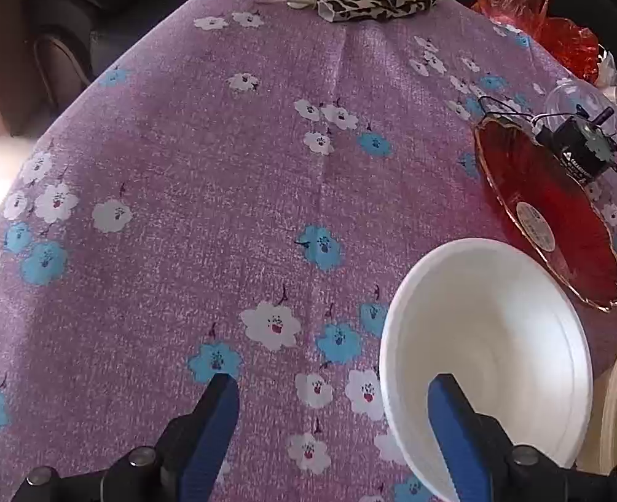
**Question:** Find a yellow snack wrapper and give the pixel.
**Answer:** Not in the image.

